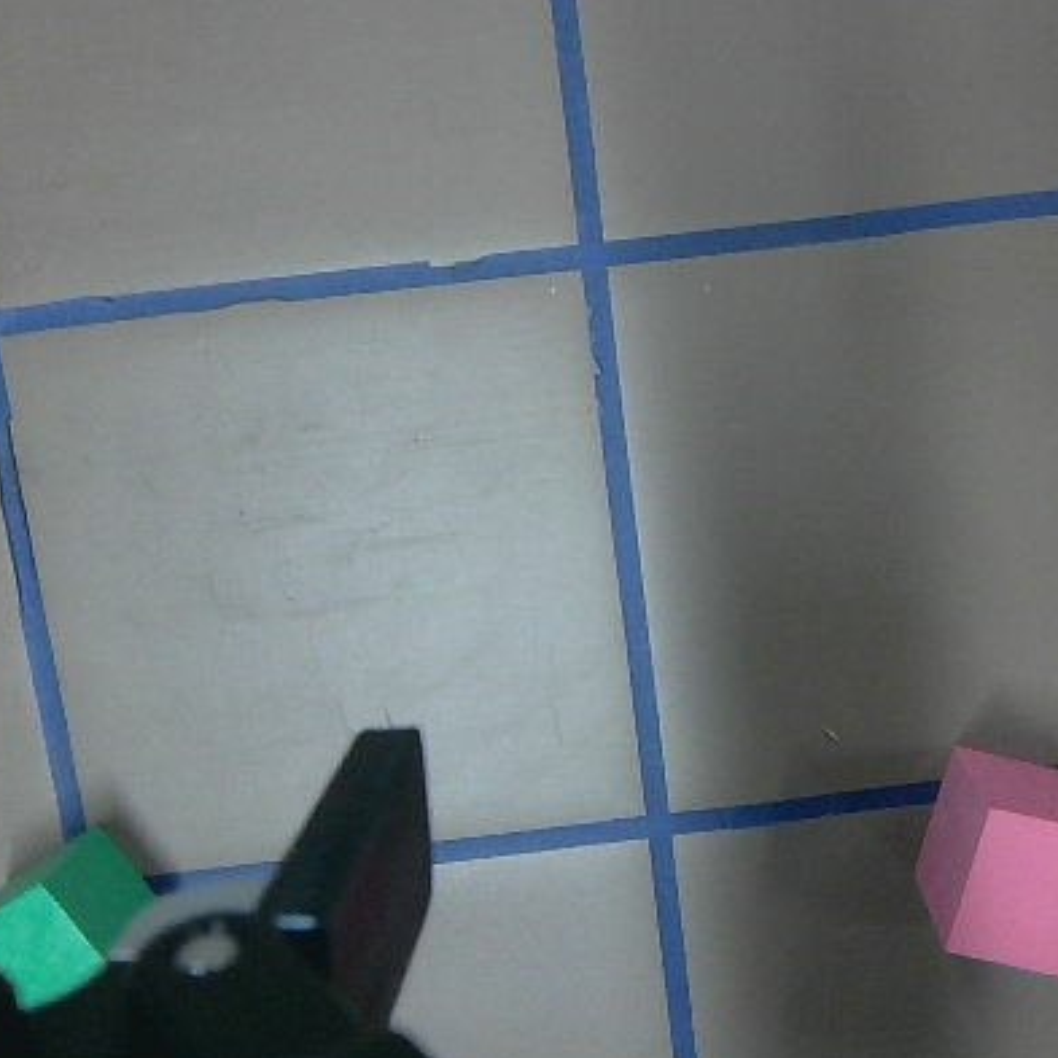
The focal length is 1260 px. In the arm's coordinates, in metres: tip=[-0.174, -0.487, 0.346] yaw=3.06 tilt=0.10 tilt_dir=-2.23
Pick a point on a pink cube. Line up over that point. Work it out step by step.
Pink cube: pixel (1029, 862)
Going straight down, the gripper lands at: (716, 434)
Error right in the picture ≈ 0.114 m
Error up in the picture ≈ -0.158 m
Picture right, in the arm's axes = (cos(yaw), sin(yaw)) = (cos(3.06), sin(3.06)) = (-0.997, 0.082)
Picture up, in the arm's axes = (-sin(yaw), cos(yaw)) = (-0.082, -0.997)
Move = error right × picture right + error up × picture up = 0.114 × (-0.997, 0.082) + (-0.158) × (-0.082, -0.997) = (-0.101, 0.167) m
Target = tip + move = (-0.174, -0.487) + (-0.101, 0.167) = (-0.275, -0.320) m
Length of the move = √((-0.101)² + 0.167²) = 0.195 m
Already lined up (within 0.02 m)? 0.195 ≥ 0.02, so no
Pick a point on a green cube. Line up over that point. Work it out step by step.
Green cube: pixel (63, 911)
Going straight down, the gripper lands at: (716, 434)
Error right in the picture ≈ -0.251 m
Error up in the picture ≈ -0.171 m
Picture right, in the arm's axes = (cos(yaw), sin(yaw)) = (cos(3.06), sin(3.06)) = (-0.997, 0.082)
Picture up, in the arm's axes = (-sin(yaw), cos(yaw)) = (-0.082, -0.997)
Move = error right × picture right + error up × picture up = -0.251 × (-0.997, 0.082) + (-0.171) × (-0.082, -0.997) = (0.264, 0.150) m
Target = tip + move = (-0.174, -0.487) + (0.264, 0.150) = (0.090, -0.337) m
Length of the move = √(0.264² + 0.150²) = 0.304 m
Already lined up (within 0.02 m)? 0.304 ≥ 0.02, so no
